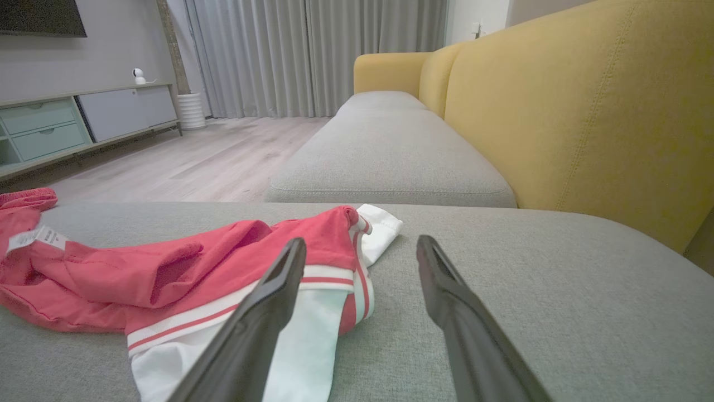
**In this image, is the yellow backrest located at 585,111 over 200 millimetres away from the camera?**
Yes.

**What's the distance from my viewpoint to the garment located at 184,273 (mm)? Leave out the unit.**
210

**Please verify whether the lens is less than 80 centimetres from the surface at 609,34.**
Yes.

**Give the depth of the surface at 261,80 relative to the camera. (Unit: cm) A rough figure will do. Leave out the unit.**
342

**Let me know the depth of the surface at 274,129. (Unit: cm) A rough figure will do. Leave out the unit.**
288

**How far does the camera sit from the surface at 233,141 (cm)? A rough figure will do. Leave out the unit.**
244

